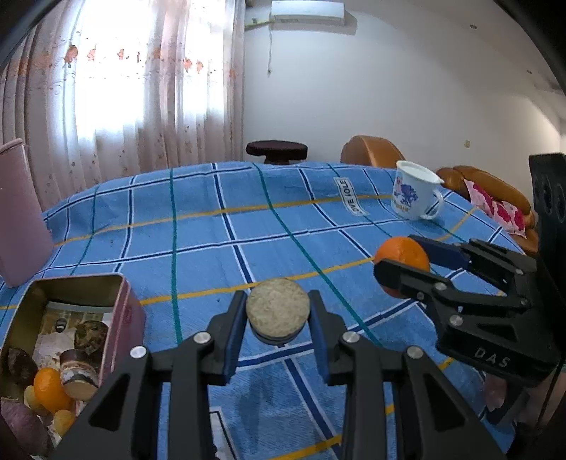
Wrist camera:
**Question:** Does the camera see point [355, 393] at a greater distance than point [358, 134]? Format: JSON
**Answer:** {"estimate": false}

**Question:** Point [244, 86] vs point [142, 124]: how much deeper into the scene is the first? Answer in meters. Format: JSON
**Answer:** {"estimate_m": 1.029}

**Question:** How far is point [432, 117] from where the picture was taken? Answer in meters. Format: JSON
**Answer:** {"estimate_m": 1.716}

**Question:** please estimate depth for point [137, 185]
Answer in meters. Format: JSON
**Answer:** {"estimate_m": 0.306}

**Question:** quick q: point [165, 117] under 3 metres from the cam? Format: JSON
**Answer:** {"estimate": true}

